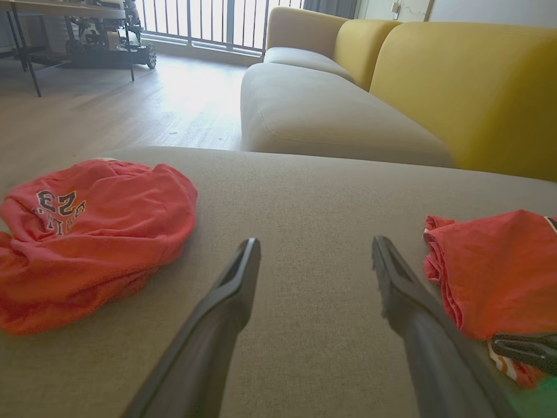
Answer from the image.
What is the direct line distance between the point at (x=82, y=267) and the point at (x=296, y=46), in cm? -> 296 cm
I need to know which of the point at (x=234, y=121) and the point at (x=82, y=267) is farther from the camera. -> The point at (x=234, y=121)
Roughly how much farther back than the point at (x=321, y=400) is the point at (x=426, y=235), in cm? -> 11 cm
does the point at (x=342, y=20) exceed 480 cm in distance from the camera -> No
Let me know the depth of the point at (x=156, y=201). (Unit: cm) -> 25 cm
